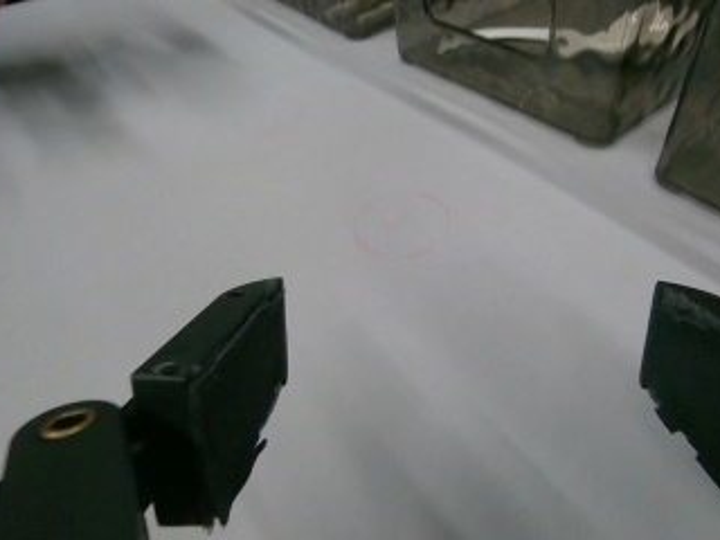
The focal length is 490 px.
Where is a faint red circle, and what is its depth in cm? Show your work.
Location: (401, 223)
Edge pixels: (356, 226), (448, 226)
Span in pixels = 448 − 356 = 92 px
True span ≈ 3.7 cm
Distance = focal length × true span ÷ span in pixels = 490 × 3.7 ÷ 92 = 19.7 cm
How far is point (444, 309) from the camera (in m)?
0.167
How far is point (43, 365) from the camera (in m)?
0.165
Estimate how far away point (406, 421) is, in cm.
14.0
